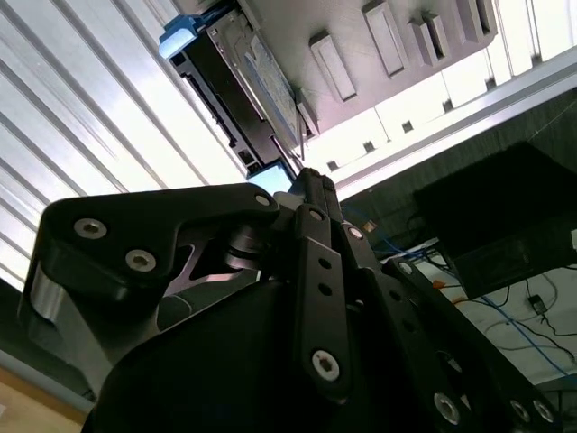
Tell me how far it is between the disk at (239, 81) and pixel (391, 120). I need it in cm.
About 21.1 cm
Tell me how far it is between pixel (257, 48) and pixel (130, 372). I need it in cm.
About 22.2 cm
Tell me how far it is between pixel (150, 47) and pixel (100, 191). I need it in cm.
About 16.0 cm
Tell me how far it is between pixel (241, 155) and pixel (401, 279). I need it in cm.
About 10.6 cm
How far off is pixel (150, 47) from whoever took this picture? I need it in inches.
About 11.6 in
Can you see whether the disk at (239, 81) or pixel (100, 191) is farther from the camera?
Pixel (100, 191)
